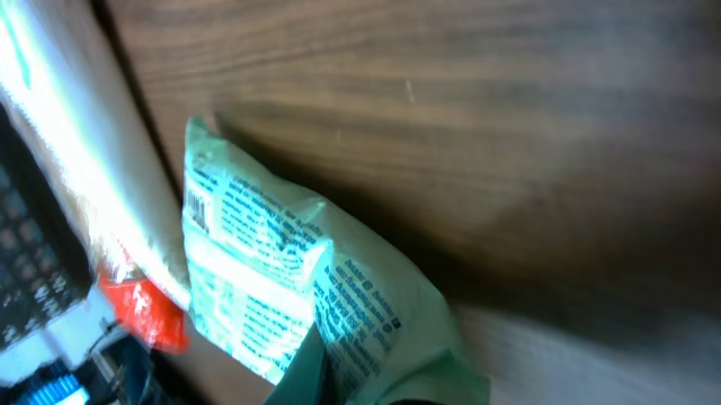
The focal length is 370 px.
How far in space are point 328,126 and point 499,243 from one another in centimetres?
5.4

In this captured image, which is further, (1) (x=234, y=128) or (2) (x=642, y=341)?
(1) (x=234, y=128)

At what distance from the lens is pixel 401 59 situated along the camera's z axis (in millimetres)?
79

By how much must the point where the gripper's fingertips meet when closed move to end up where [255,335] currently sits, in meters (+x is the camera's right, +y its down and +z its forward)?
(-0.031, 0.007, 0.018)

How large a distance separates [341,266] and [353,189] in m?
0.03

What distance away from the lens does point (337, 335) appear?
0.242 ft

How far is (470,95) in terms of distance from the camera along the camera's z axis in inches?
2.85

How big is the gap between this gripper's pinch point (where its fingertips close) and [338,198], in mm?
40

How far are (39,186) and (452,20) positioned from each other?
1.861 feet

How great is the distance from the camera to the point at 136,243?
0.618ft

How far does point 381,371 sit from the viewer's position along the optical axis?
68 millimetres

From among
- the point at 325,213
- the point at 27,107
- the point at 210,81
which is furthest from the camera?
the point at 27,107

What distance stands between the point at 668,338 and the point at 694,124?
0.04 metres

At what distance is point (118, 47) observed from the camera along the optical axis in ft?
0.57

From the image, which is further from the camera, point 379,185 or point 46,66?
point 46,66

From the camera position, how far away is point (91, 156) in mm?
167

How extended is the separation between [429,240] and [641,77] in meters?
0.06

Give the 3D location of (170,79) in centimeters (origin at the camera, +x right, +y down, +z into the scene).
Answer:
(-7.8, -5.1, 15.2)

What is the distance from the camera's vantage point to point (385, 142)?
91mm

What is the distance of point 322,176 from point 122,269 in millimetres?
204

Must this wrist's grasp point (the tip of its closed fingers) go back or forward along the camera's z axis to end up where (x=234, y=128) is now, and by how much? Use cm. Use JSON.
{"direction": "forward", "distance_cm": 4.0}

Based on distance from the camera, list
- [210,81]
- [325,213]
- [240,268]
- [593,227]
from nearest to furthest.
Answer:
[593,227] < [325,213] < [240,268] < [210,81]

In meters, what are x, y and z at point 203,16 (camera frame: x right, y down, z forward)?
(-0.051, -0.061, 0.119)

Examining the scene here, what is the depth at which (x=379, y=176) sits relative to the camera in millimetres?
98

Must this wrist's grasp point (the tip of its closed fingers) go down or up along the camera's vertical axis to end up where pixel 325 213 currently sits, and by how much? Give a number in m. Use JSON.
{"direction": "up", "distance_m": 0.032}

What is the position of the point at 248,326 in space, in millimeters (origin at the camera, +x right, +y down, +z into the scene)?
(-34, 39, 114)
